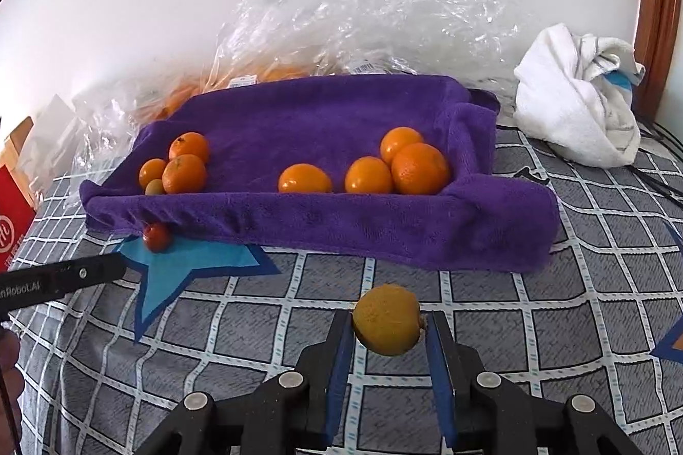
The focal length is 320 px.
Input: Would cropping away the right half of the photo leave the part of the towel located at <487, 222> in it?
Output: no
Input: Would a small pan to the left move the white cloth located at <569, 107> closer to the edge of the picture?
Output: yes
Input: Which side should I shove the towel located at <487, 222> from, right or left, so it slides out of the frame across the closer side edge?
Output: left
